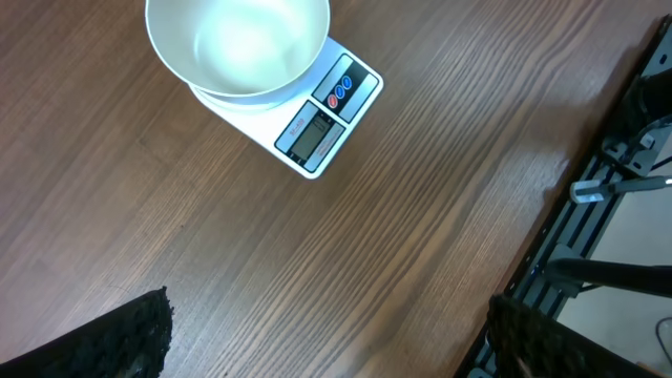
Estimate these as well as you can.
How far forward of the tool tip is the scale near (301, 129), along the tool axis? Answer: about 30.5 centimetres
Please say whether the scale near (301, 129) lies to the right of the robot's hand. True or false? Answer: false
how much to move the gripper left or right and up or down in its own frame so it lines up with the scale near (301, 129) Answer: left 4.0 centimetres; down 3.6 centimetres
